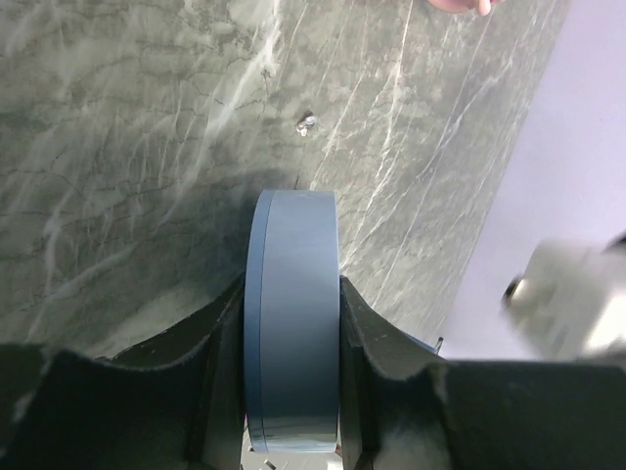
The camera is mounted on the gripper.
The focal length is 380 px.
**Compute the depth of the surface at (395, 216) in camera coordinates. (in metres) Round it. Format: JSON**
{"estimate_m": 0.32}

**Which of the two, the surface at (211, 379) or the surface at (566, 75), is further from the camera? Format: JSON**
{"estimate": "surface at (566, 75)"}

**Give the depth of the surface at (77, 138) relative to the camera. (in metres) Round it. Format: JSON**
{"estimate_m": 0.10}

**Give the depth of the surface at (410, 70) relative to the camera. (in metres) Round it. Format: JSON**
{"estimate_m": 0.24}

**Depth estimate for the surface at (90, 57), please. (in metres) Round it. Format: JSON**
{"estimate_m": 0.10}

